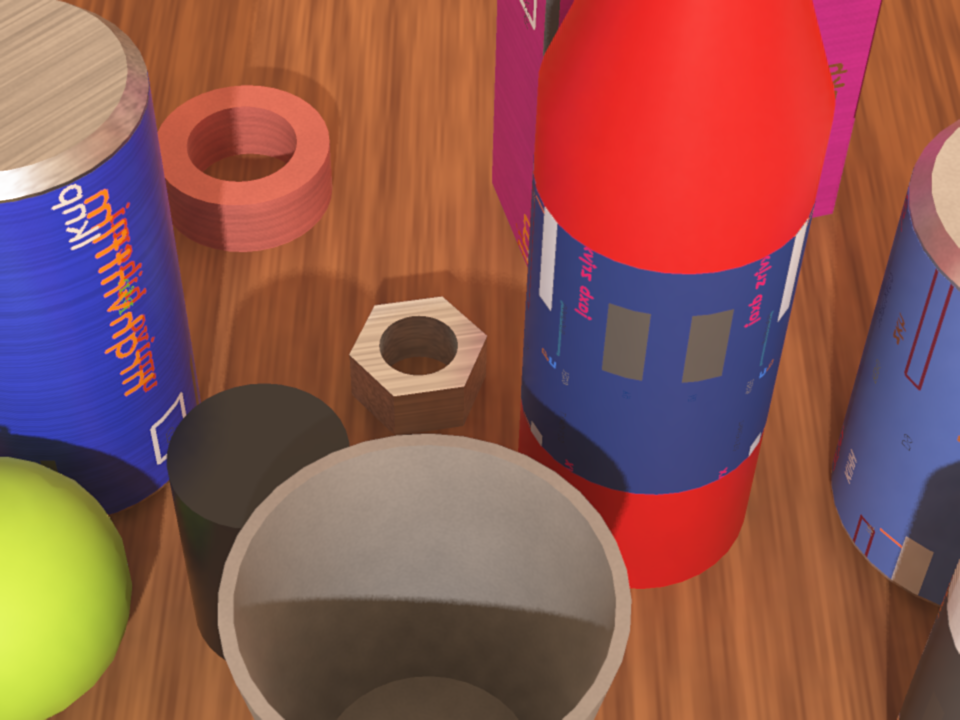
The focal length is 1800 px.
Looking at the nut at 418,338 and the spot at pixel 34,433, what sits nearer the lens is the spot at pixel 34,433.
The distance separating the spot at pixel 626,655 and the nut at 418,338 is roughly 10.8 cm.
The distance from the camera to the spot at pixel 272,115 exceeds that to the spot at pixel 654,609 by 8.9 cm.
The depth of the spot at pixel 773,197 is 35.1 cm.
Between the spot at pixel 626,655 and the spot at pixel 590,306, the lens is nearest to the spot at pixel 590,306.
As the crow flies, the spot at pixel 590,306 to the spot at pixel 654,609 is 10.2 cm.
